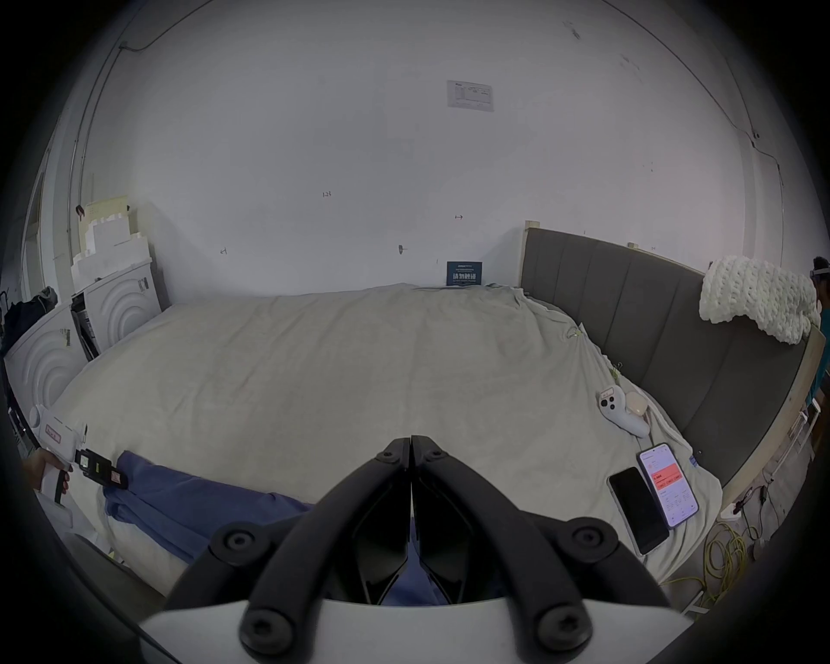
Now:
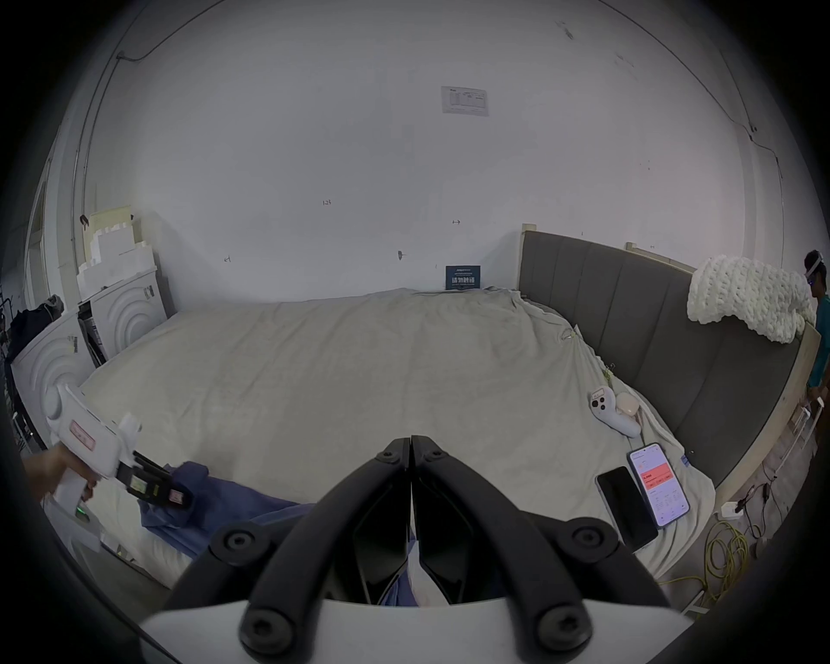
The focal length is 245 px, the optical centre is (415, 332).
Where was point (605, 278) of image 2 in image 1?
[612, 276]
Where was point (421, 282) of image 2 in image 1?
[421, 277]
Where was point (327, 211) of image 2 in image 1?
[327, 203]
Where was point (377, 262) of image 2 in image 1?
[377, 256]
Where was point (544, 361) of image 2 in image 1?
[550, 359]
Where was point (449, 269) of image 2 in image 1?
[450, 264]
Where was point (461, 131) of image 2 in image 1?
[465, 126]
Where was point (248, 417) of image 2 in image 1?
[242, 415]
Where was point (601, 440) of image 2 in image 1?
[611, 440]
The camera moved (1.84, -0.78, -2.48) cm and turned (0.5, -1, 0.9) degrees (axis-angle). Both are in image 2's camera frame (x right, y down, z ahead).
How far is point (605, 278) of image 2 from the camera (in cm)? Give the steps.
Match in image 1: (612, 276)
Lens distortion: too large to triangulate
Estimated depth ≈ 51.7 cm
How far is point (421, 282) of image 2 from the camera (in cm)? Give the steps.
Match in image 1: (421, 277)
Lens distortion: small
Corrected for the turn = (421, 277) rotated by (-0.5, 1, -0.9) degrees = (424, 279)
Shift in x = 424 - 421 = 3 px, too small to triangulate
Estimated depth ≈ 120.5 cm
